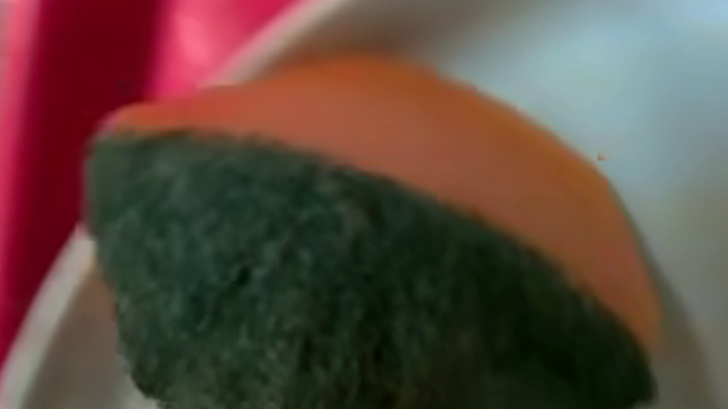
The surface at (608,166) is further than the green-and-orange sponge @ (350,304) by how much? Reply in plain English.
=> 23 mm behind.
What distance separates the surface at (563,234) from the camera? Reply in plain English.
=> About 88 mm.
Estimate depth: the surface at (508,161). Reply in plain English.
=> It's 89 mm away.
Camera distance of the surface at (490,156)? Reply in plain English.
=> About 87 mm.
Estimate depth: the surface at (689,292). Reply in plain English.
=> Somewhere near 98 mm.
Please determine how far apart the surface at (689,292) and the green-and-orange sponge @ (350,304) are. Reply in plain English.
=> Just about 46 mm.
